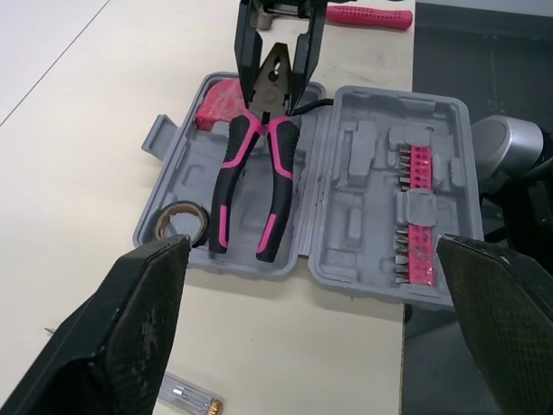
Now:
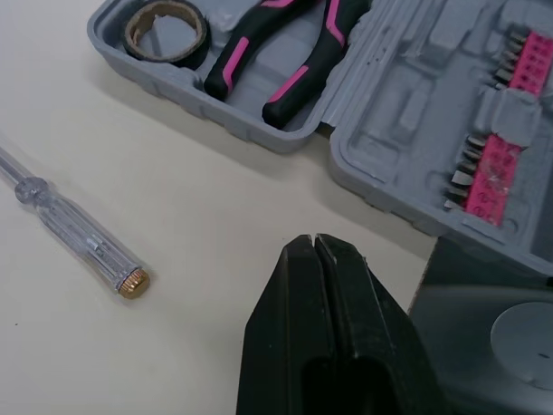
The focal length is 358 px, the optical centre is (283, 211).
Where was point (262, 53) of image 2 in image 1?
[245, 217]
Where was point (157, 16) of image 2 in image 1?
[171, 216]
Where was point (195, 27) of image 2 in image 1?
[197, 215]
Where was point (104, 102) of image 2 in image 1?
hidden
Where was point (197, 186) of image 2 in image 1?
[231, 322]
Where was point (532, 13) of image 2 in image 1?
[408, 132]
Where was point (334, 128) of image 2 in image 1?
[308, 256]
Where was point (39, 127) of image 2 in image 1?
hidden
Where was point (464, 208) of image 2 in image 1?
[408, 280]
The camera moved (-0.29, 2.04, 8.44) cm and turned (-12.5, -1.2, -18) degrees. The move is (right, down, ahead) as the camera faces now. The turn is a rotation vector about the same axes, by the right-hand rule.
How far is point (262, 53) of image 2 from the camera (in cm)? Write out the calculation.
Match in image 1: (245, 217)
Lens distortion: small
Corrected for the turn = (245, 217) rotated by (12.5, 1.2, 18) degrees = (264, 128)
Parallax in y = 128 - 53 = 75 px
Pixels from centre = 128 - 211 = -83 px
Depth = (focal length * move down - pixels from centre * move ahead) / parallax = (358 * 2.04 - (-83) * 8.44) / 75 = (730.32 - (-700.52)) / 75 = 1430.84 / 75 = 19.1 cm
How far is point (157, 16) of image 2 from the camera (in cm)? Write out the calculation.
Match in image 1: (171, 216)
Lens distortion: small
Corrected for the turn = (171, 216) rotated by (12.5, 1.2, 18) degrees = (192, 103)
Parallax in y = 103 - 16 = 87 px
Pixels from centre = 103 - 211 = -108 px
Depth = (focal length * move down - pixels from centre * move ahead) / parallax = (358 * 2.04 - (-108) * 8.44) / 87 = (730.32 - (-911.52)) / 87 = 1641.84 / 87 = 18.9 cm
